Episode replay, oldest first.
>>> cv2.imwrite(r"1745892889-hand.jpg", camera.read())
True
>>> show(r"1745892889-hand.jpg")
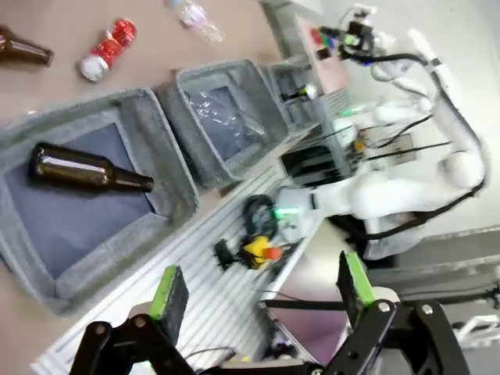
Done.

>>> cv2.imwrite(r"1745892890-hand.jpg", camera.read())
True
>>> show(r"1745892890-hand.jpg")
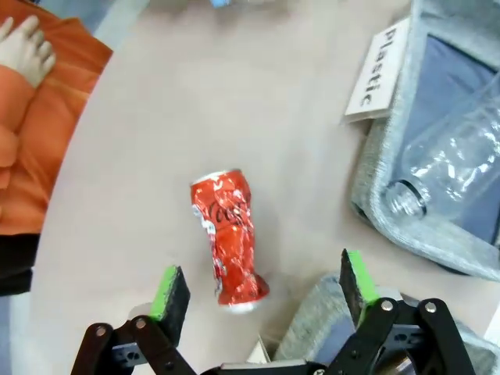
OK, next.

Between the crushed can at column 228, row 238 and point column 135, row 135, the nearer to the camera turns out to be the crushed can at column 228, row 238.
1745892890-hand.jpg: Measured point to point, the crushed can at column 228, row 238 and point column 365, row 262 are 14 centimeters apart.
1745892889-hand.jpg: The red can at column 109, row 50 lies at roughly 38 centimeters from the camera.
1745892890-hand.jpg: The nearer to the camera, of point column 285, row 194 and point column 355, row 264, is point column 355, row 264.
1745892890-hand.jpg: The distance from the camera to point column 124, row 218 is 30 centimeters.
